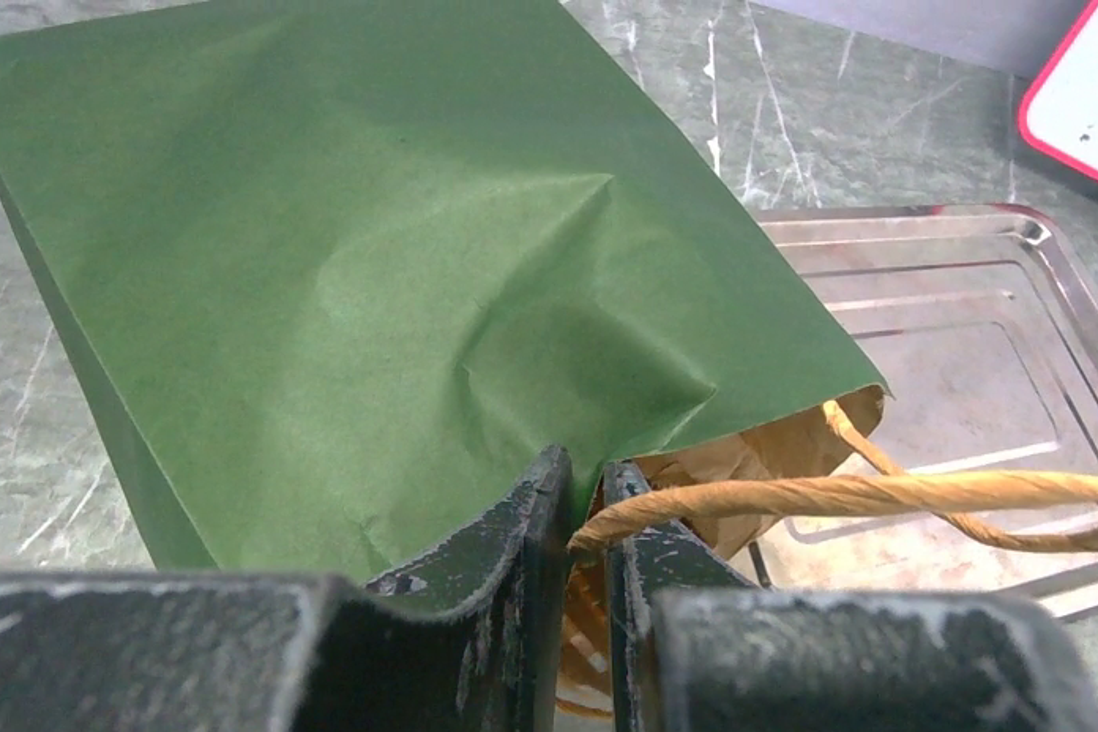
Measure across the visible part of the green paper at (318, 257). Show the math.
Physical size ~ 19.7 cm
Endpoints: (71, 361), (663, 113)
Size in the image = sqrt((663 - 71)**2 + (361 - 113)**2) = 642 px
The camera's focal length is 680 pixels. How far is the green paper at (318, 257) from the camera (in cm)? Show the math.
Depth = focal length * physical size / size in the image = 680 * 19.7 / 642 = 20.9 cm
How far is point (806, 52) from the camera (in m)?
0.512
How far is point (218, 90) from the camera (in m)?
0.222
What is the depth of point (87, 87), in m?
0.221
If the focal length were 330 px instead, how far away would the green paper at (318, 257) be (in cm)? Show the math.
Depth = focal length * physical size / size in the image = 330 * 19.7 / 642 = 10.1 cm
